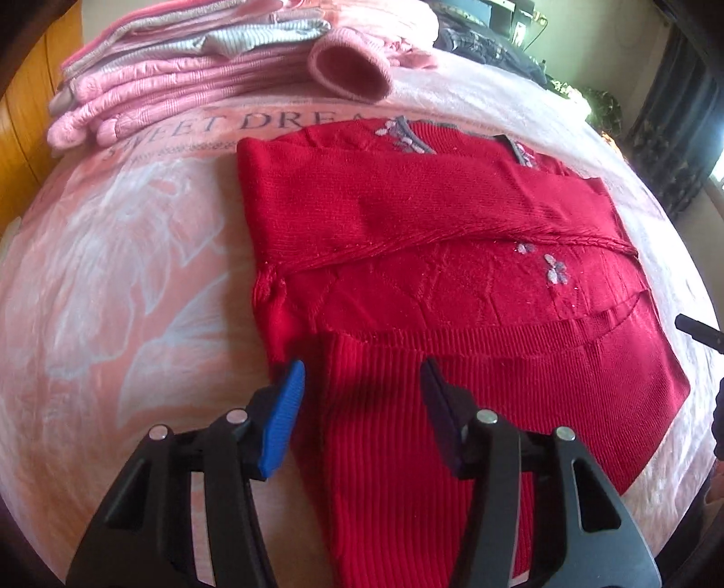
**Question:** How much greater is the camera distance to the spot at pixel (174, 106) than to the spot at pixel (276, 520), in mm?
**Answer:** 148

**Question:** How much greater is the camera distance to the spot at pixel (340, 280) than to the spot at pixel (422, 475), in mm?
**Answer:** 55

**Question:** Estimate depth: the spot at pixel (275, 291). Answer in mm.
**Answer:** 143

**Question:** From the camera, how far is the spot at pixel (278, 342), in mm?
**Answer:** 132

**Question:** Distance of the spot at pixel (188, 425) from the lens, in mm?
**Answer:** 108

**Question:** How far is it from the spot at pixel (174, 106) over to the spot at pixel (422, 475), in mm?
**Answer:** 457

